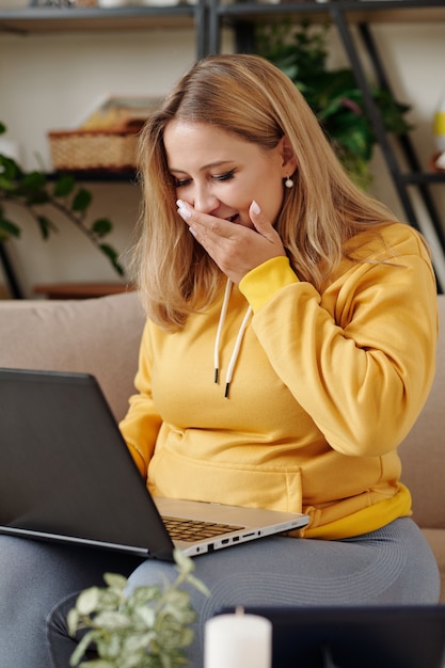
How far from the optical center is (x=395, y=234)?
150 cm

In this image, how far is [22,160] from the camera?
3254mm

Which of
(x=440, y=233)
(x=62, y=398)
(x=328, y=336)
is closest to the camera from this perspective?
(x=62, y=398)

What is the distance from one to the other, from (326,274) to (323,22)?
1.70 m

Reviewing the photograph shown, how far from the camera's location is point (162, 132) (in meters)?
1.59

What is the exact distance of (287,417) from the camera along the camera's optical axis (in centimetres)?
143

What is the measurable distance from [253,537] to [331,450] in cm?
21

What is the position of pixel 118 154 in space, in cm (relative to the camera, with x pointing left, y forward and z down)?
(30, 293, -52)

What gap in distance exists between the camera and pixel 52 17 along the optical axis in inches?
116

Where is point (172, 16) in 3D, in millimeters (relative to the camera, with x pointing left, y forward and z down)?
(145, 2912, -919)

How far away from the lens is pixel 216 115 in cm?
150

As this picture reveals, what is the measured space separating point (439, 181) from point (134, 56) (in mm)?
1069

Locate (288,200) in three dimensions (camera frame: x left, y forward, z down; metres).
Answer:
(-0.10, 1.56, -0.21)

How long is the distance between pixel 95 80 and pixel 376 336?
211 centimetres

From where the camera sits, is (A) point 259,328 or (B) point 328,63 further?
(B) point 328,63

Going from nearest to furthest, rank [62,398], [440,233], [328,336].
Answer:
[62,398], [328,336], [440,233]

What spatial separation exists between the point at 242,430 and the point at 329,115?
5.15 ft

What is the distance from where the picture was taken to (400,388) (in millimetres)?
1330

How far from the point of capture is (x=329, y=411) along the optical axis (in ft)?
4.35

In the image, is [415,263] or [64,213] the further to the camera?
[64,213]

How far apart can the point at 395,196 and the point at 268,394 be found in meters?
1.73

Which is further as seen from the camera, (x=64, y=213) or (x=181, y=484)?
(x=64, y=213)

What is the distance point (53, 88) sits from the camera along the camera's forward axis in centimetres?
324
